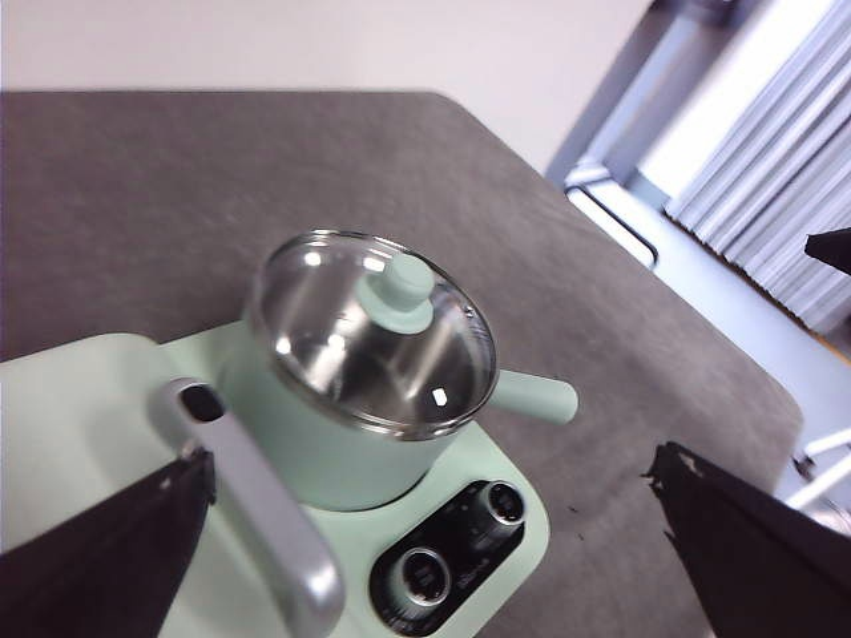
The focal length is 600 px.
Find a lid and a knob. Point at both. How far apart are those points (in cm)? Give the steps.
Lid: pixel (362, 324), depth ~ 34.5 cm
Knob: pixel (420, 581), depth ~ 33.7 cm
Gap across the image ~ 14.7 cm
Depth gap = 34.5 - 33.7 = 0.8 cm
Straight-line distance = sqrt(gap across the image**2 + depth gap**2) = sqrt(14.7**2 + 0.8**2) = 14.7 cm
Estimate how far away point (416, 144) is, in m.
0.885
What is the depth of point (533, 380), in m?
0.433
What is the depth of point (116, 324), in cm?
45.2
